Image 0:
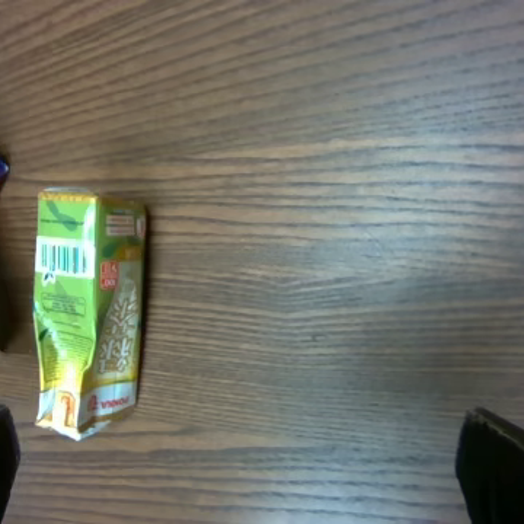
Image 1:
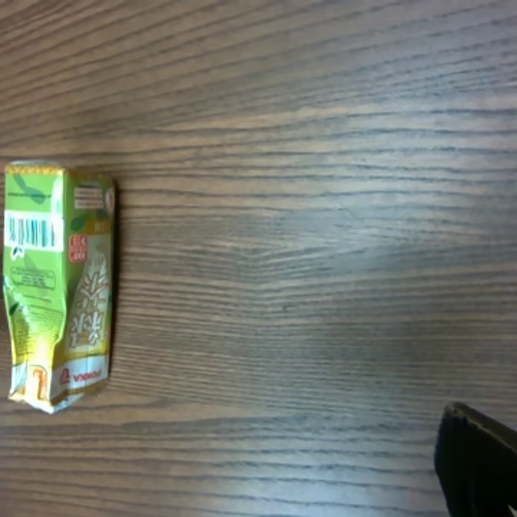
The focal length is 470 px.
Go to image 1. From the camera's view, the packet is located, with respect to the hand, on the left.
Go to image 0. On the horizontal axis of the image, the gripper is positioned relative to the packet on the right.
